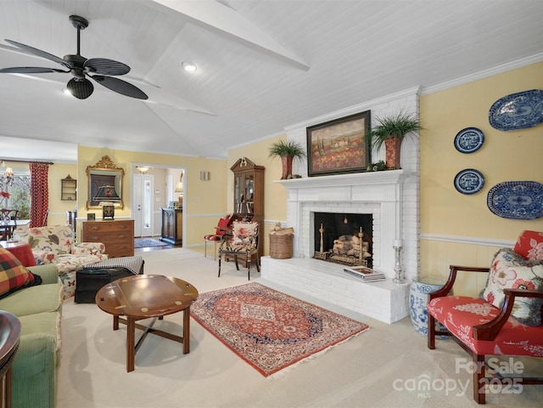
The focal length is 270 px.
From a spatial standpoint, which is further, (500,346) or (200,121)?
(200,121)

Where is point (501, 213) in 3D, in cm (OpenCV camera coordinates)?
(217, 9, 258)

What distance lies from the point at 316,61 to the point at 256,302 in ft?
9.65

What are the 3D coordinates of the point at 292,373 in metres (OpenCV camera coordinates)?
(0.15, 1.24, 2.01)

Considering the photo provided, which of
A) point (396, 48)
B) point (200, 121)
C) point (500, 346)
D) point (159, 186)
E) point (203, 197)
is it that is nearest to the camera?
point (500, 346)

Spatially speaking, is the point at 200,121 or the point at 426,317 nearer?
the point at 426,317

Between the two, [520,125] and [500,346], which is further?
[520,125]

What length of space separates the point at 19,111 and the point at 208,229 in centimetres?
467

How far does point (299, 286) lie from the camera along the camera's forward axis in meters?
3.90

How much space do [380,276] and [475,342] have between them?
1.43 m

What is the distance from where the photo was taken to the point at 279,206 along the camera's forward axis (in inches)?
205

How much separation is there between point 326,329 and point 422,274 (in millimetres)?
1362

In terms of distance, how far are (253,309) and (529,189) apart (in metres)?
2.93

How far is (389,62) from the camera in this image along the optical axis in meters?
2.89

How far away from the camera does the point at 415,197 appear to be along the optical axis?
317cm

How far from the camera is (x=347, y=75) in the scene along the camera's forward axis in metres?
3.22

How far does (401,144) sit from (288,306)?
235cm

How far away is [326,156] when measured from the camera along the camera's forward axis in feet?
13.6

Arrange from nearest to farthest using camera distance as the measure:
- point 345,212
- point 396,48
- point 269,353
point 269,353
point 396,48
point 345,212

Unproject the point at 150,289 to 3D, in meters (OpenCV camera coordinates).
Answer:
(-1.10, 0.77, 2.48)

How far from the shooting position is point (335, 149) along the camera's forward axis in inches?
158

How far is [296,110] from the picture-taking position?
4250 mm

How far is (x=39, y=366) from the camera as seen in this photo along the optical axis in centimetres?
147
